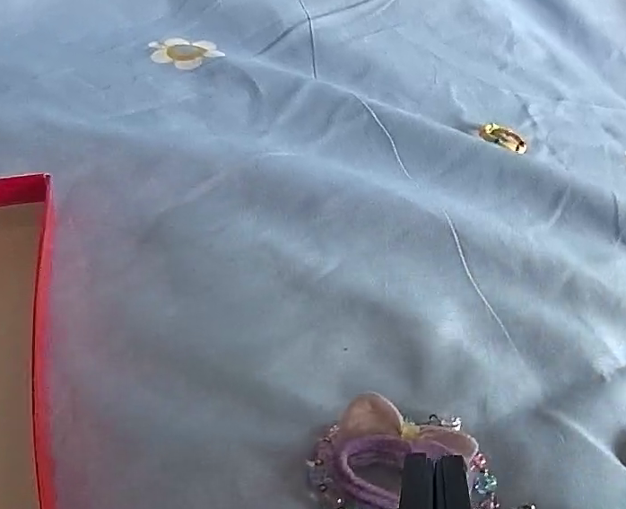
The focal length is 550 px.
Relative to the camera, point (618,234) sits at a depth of 276mm.
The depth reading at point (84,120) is 271mm.
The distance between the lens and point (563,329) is 233mm.
